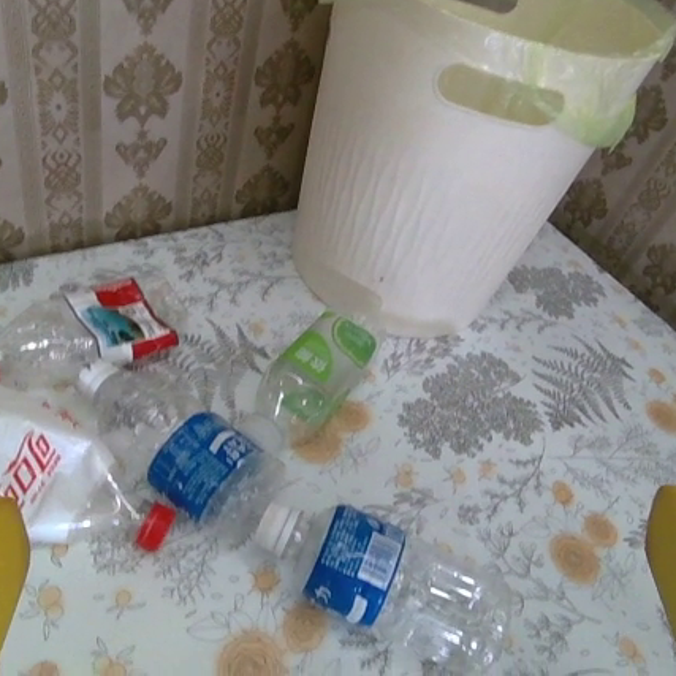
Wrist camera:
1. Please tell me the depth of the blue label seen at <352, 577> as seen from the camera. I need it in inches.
Around 14.3 inches.
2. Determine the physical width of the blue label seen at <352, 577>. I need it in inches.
Around 1.8 inches.
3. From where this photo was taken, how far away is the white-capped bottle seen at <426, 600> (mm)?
Around 373 millimeters.
